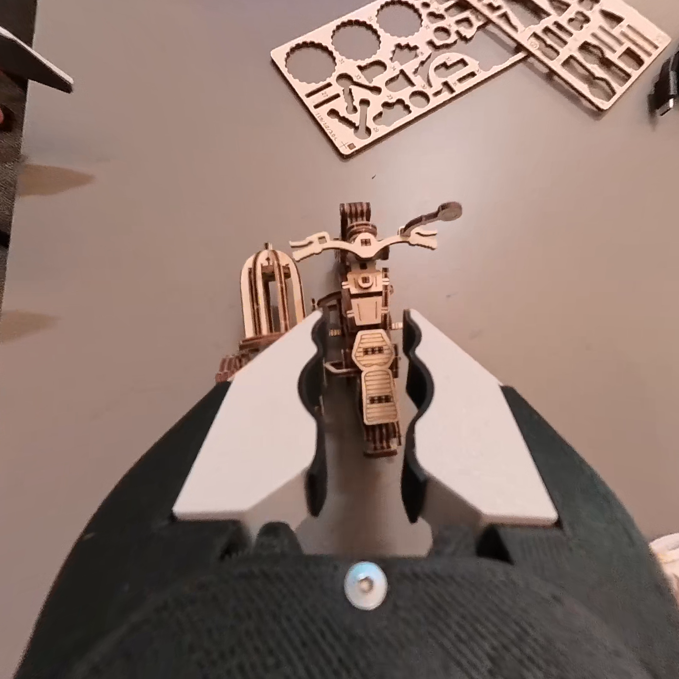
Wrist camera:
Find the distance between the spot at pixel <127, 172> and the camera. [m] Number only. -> 0.228
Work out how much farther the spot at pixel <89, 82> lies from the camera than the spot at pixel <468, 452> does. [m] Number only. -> 0.169
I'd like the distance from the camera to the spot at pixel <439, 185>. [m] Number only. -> 0.222
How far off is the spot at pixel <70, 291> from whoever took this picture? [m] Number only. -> 0.214
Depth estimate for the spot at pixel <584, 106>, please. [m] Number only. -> 0.231
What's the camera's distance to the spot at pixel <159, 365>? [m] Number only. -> 0.205
